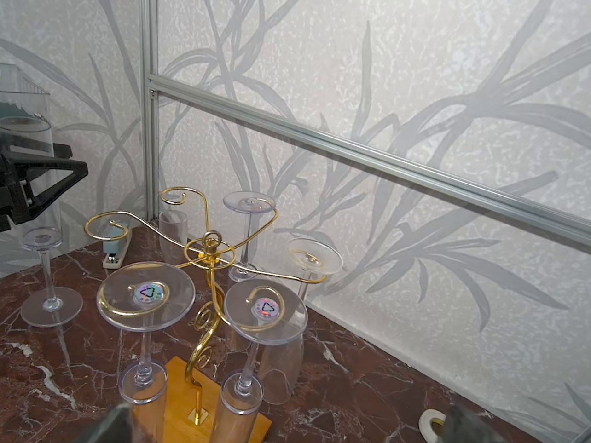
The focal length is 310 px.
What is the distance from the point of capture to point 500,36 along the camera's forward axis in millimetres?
517

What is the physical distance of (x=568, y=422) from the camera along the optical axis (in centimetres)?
61.6

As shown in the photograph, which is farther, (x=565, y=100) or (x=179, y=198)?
(x=179, y=198)

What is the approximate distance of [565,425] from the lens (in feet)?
2.032

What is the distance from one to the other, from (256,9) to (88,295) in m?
0.693

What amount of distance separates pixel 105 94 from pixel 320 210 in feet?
2.012

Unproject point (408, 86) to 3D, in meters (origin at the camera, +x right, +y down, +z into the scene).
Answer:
(0.206, -0.232, 0.597)

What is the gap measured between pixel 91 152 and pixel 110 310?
74.6cm

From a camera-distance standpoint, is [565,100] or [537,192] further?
[537,192]

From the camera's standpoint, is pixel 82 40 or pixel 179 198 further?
pixel 179 198

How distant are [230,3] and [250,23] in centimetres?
6.6

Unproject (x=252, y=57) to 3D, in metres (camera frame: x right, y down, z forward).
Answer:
(-0.102, -0.348, 0.725)

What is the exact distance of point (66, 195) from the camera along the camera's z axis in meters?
0.786

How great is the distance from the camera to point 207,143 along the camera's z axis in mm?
858

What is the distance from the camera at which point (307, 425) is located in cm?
52.8

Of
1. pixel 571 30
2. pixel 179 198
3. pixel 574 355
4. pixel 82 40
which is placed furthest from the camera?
pixel 179 198

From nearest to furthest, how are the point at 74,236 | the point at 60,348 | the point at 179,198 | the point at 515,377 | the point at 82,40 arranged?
the point at 60,348 < the point at 515,377 < the point at 82,40 < the point at 74,236 < the point at 179,198

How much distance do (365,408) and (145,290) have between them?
0.509m

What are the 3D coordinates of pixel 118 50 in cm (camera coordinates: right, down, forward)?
(-44.5, -39.9, 78.5)

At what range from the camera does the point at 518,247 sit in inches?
22.92

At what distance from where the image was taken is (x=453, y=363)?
69.7cm

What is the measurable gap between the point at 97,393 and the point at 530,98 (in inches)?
32.95

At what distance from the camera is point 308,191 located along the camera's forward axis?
0.756 metres
